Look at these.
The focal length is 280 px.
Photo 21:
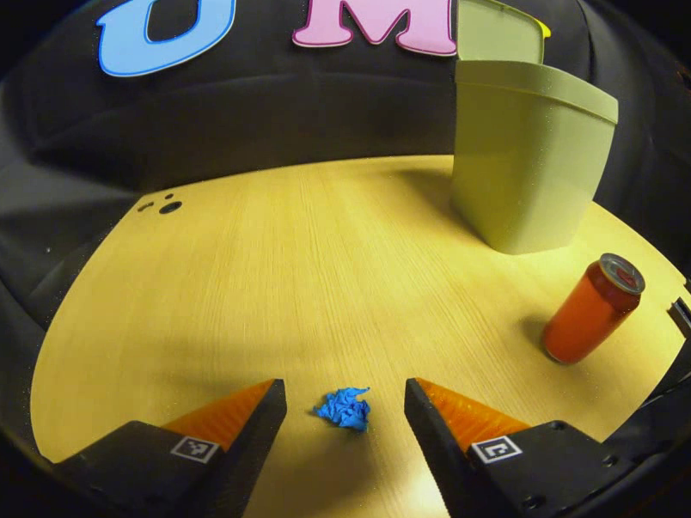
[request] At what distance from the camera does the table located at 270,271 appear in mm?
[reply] Approximately 316 millimetres.
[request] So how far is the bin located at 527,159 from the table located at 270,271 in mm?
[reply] Close to 334 millimetres.
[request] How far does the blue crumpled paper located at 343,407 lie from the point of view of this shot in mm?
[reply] Close to 179 millimetres.
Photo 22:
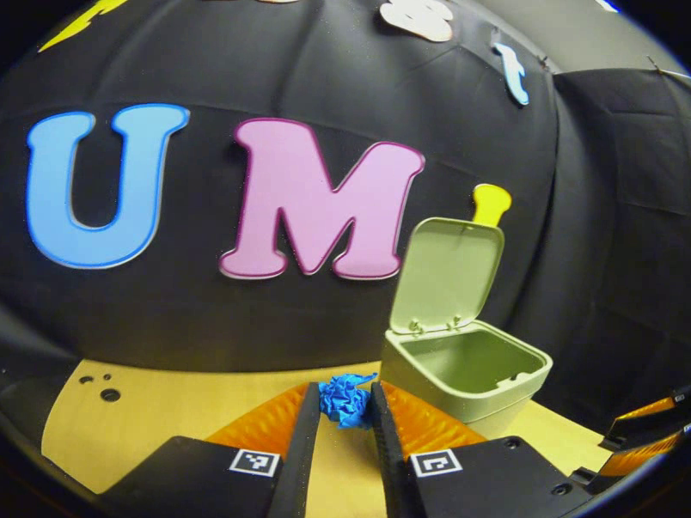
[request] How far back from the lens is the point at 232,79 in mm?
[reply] It's roughly 306 millimetres from the lens.
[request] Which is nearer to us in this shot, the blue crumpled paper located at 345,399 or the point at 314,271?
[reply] The blue crumpled paper located at 345,399 is in front.
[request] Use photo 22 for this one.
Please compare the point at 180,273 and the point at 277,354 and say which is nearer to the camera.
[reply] That would be the point at 180,273.
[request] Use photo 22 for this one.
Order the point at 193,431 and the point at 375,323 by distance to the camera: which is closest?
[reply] The point at 193,431 is nearer.
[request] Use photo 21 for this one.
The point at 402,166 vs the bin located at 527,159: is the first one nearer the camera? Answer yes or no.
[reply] no
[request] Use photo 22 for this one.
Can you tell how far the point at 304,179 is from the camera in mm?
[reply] That's 420 millimetres.
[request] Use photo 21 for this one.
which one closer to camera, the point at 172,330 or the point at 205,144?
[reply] That's the point at 172,330.
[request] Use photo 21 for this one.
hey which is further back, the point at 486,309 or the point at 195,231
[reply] The point at 195,231 lies farther out.
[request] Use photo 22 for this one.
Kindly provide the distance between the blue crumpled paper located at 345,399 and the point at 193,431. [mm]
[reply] Somewhere around 474 millimetres.
